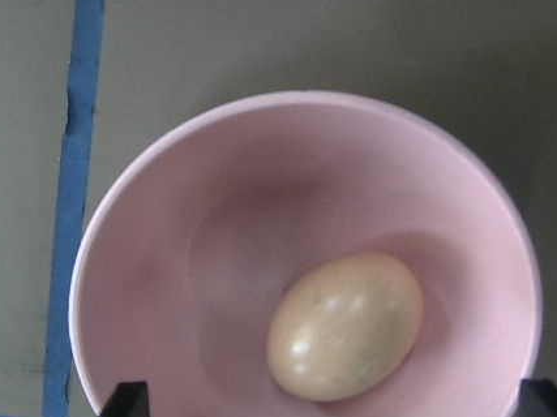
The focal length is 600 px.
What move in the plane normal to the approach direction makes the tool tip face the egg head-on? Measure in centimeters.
0.9 centimeters to the right, 0.7 centimeters up

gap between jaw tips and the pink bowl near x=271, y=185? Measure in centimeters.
7.4 centimeters

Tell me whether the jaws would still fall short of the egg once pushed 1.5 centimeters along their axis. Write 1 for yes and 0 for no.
1

